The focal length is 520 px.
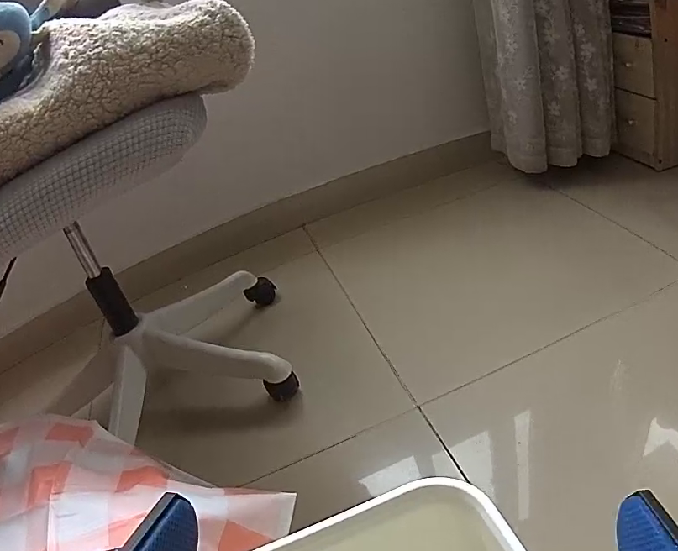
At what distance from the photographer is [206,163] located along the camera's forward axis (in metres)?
1.260

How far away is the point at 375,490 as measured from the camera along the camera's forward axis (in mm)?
638

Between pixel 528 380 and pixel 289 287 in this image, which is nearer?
pixel 528 380

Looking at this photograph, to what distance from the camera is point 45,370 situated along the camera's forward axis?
1.190 metres

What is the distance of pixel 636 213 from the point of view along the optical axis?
1.024 meters

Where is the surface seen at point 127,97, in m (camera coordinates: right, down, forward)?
(-0.238, -0.202, 0.521)

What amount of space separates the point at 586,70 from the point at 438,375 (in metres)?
0.859

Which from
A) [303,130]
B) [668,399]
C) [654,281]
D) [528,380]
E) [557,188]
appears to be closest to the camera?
[668,399]

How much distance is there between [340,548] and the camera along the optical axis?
12.64 inches

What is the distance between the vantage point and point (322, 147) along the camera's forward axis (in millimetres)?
1326

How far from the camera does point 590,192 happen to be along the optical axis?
114.6 cm

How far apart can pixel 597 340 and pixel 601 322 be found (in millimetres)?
44

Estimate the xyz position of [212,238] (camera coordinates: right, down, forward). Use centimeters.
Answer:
(-33.4, -10.4, 133.9)

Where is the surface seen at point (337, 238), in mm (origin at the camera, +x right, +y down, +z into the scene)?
(-5, -90, 1269)

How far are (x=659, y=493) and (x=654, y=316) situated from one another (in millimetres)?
352

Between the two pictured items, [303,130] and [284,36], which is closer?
[284,36]

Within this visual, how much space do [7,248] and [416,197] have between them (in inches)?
40.79

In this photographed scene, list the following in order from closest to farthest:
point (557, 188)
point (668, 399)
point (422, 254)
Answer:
point (668, 399) < point (422, 254) < point (557, 188)

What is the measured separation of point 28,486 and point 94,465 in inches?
3.12

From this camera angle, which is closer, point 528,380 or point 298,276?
point 528,380

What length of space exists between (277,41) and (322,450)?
953mm

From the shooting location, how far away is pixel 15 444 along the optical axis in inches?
20.25

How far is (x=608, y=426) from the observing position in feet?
2.000
